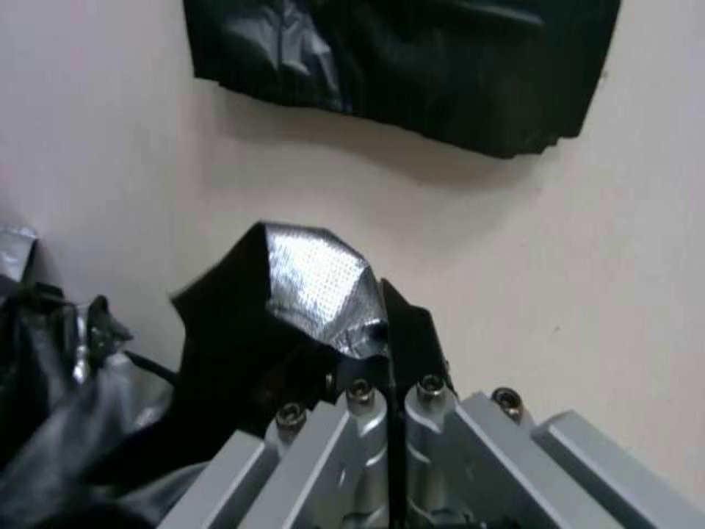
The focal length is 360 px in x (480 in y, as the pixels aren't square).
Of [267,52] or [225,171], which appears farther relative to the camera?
[225,171]

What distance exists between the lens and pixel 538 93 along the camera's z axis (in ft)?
0.904

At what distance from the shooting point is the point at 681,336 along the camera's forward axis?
348 millimetres

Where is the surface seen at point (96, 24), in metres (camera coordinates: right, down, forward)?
(-0.283, -0.202, 0.393)

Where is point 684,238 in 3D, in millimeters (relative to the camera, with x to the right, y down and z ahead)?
(302, -20, 319)

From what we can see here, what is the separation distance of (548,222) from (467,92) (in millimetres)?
140

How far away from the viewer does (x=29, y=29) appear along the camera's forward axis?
0.418 meters

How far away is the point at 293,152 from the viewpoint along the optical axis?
1.279 feet

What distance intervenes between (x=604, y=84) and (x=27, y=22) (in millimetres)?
611

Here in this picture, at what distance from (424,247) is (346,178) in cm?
10.2

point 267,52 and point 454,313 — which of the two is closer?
point 267,52

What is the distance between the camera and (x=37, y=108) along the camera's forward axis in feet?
1.491

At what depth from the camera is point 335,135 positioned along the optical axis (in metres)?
0.372

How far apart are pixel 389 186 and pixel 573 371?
0.255 metres

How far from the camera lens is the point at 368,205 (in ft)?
1.278

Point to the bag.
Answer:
[316, 294]

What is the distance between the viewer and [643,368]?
36.9 centimetres
